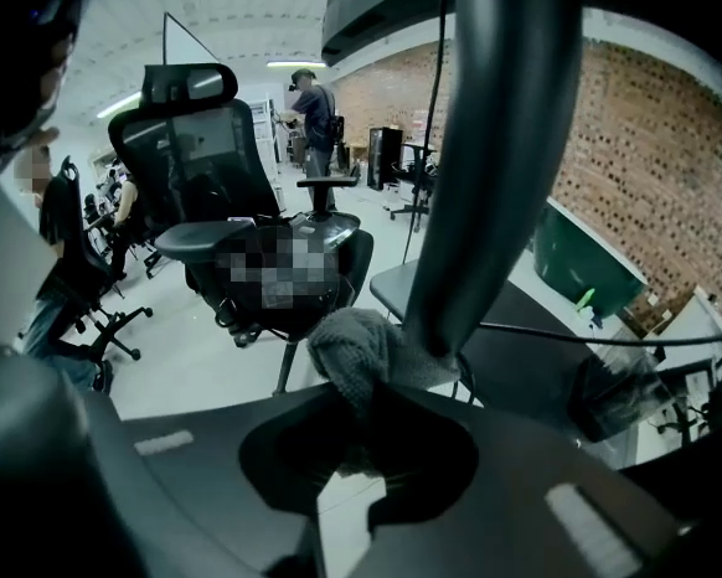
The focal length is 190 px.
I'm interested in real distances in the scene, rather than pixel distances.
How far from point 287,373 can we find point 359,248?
53.9 cm

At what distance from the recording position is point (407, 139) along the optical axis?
108.42 inches

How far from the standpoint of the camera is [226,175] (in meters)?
0.503

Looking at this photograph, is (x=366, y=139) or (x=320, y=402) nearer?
(x=320, y=402)

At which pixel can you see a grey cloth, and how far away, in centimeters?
(361, 349), 9.7 centimeters

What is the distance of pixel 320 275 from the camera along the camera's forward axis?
15.97 inches

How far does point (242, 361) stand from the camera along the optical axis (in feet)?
2.648

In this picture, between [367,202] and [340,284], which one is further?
[367,202]

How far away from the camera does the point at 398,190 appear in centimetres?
274.9

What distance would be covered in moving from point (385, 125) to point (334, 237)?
3.931 meters

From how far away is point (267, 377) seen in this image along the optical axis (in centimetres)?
75.7

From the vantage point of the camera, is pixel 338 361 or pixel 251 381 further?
pixel 251 381

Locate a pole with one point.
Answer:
(475,156)

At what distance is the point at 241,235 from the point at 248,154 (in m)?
0.614

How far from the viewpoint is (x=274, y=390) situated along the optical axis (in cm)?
71.2

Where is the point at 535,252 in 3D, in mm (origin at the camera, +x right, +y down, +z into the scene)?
(1683, -355, 1399)

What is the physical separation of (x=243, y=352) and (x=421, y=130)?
3.697 m

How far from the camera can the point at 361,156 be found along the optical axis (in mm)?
3532

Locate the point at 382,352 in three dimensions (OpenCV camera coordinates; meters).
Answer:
(0.012, 0.036, 0.101)
